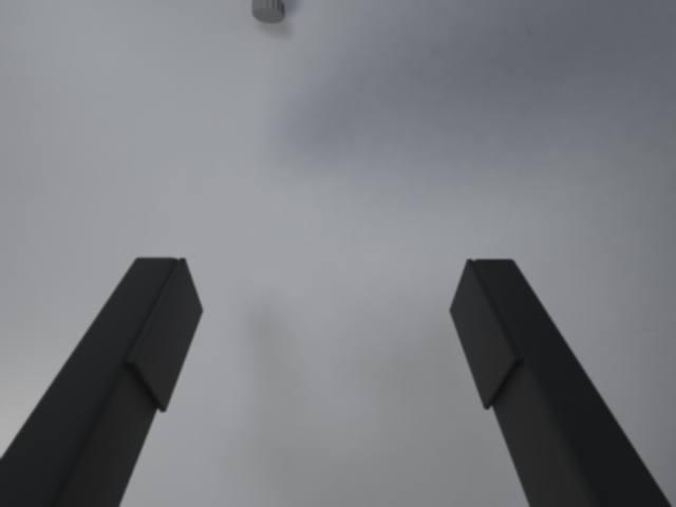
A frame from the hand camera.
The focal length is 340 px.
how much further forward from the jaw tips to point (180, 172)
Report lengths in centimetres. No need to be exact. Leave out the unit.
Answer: 6
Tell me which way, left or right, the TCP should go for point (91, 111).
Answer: left
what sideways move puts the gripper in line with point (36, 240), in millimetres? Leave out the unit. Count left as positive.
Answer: 108
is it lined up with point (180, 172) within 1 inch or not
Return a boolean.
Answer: False
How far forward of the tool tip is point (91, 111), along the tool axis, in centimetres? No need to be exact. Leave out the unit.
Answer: 7
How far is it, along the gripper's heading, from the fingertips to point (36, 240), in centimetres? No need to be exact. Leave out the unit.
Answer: 4
